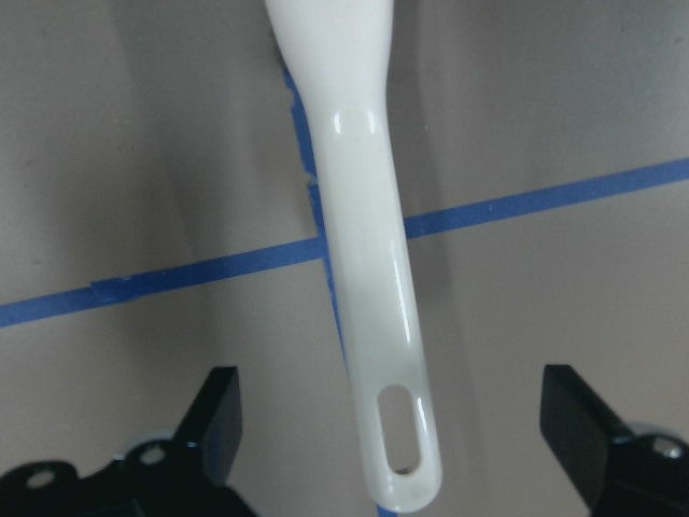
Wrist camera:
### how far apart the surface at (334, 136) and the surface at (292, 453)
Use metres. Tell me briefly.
It comes to 0.170 m.

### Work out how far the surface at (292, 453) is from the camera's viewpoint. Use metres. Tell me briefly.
Depth: 0.250 m.

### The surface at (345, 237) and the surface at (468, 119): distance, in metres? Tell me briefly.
approx 0.091 m

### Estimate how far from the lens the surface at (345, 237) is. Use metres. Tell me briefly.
That's 0.148 m.

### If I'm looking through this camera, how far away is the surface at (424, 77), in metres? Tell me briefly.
It's 0.198 m away.

